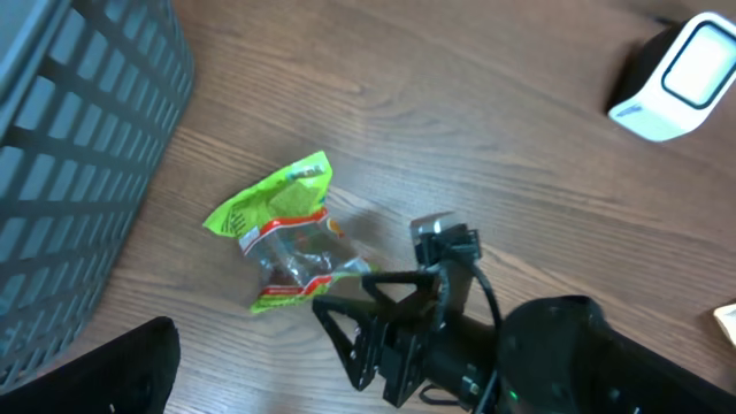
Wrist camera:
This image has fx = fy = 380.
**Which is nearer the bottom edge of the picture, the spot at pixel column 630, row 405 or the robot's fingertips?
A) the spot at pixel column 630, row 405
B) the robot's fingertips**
A)

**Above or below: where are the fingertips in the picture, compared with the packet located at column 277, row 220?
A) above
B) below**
B)

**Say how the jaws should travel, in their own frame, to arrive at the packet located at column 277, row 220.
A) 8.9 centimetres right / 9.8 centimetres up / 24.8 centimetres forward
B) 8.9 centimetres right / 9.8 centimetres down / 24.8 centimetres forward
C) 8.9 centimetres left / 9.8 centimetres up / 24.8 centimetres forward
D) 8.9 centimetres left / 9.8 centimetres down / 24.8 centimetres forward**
D)

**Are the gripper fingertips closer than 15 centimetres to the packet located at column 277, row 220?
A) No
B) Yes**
A)

